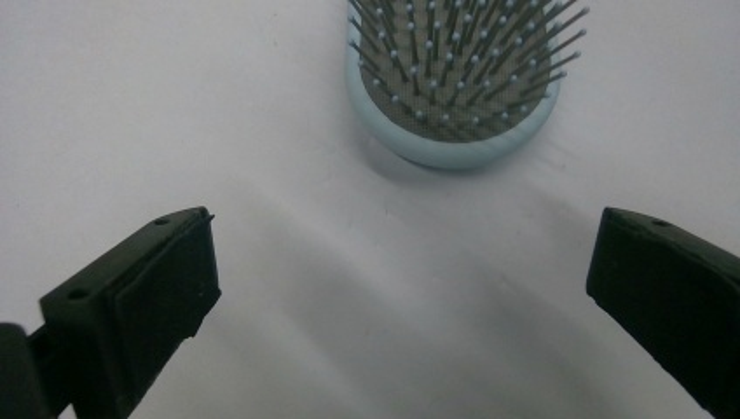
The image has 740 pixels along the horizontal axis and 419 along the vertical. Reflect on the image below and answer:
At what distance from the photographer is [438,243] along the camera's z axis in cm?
12.4

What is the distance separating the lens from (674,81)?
0.135 m

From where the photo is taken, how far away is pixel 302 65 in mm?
146

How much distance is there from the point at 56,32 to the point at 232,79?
81 millimetres

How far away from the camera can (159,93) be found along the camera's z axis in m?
0.146

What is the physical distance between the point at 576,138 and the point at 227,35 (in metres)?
0.138

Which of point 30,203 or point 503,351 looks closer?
point 503,351

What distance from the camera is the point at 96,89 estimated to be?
0.148 m

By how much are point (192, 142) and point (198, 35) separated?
48 millimetres

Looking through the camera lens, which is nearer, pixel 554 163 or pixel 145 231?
pixel 145 231

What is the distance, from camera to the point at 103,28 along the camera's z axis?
0.156 meters

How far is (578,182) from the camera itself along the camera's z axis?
4.98 inches

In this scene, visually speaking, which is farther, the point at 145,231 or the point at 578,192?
the point at 578,192

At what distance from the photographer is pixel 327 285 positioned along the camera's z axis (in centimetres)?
12.2

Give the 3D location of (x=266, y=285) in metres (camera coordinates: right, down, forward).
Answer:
(-0.033, 0.025, 0.123)

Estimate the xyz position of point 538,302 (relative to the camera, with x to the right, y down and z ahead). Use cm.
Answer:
(5.2, 2.9, 11.7)

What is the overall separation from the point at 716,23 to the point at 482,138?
10.9cm

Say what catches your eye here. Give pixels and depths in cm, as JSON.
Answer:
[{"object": "hairbrush", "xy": [452, 79], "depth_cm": 11.3}]
